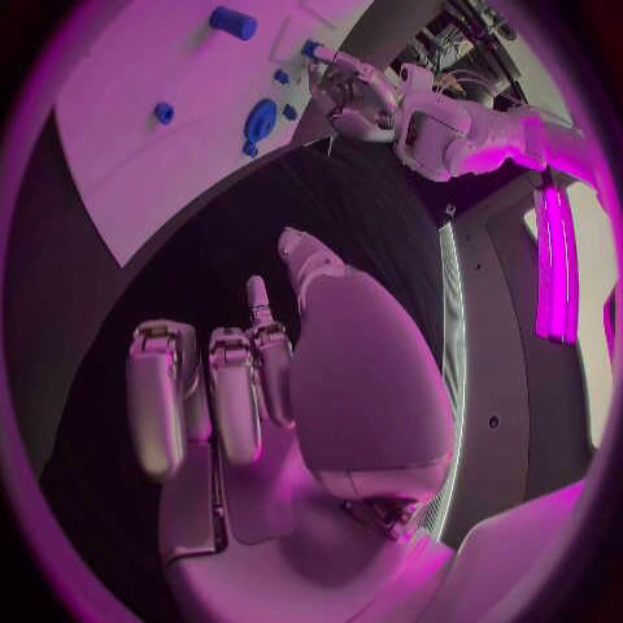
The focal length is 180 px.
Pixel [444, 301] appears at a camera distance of 156 cm.
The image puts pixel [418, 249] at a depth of 150 cm.
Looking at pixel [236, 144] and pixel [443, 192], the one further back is pixel [443, 192].
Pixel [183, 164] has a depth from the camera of 14 cm.
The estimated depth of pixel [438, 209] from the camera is 200 cm.
